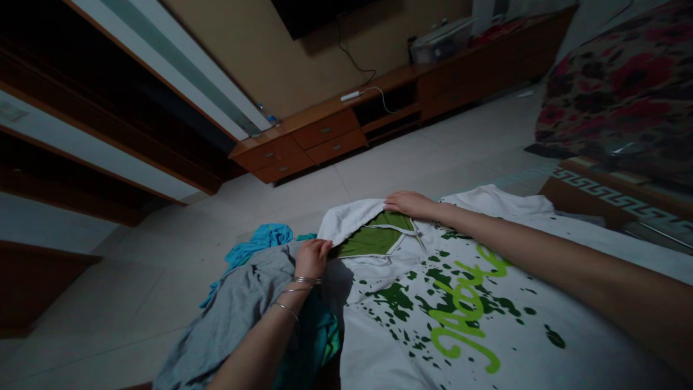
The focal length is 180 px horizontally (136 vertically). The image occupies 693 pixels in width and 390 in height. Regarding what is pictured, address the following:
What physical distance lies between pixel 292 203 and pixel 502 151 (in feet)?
4.827

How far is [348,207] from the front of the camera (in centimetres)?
50.3

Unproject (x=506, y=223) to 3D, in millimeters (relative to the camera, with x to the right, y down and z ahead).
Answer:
(231, 55, 246)

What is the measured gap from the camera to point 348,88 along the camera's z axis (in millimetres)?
1494

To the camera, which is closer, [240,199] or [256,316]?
[256,316]

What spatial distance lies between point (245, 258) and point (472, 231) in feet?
1.792

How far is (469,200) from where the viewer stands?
0.394 metres

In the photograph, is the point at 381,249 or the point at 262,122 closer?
the point at 381,249

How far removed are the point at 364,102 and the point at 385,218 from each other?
130.5 cm

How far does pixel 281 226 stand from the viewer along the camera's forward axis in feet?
1.850

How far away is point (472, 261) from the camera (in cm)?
30.0

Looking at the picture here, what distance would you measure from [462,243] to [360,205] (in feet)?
0.865

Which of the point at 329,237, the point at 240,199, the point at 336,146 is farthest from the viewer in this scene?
the point at 240,199

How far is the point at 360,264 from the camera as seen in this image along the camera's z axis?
36.2 centimetres

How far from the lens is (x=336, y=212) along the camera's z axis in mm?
493

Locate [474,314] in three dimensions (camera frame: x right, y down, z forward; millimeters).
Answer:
(194, 239, 245)

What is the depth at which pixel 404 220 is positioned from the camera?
0.418 metres

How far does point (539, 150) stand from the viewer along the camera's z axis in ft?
2.842

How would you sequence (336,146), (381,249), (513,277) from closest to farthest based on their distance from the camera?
(513,277) → (381,249) → (336,146)

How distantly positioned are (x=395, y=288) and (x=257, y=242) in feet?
1.446

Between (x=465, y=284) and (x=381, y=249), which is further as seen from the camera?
(x=381, y=249)

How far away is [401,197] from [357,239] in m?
0.171

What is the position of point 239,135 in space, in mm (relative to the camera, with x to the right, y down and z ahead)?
(-931, -684, 1643)
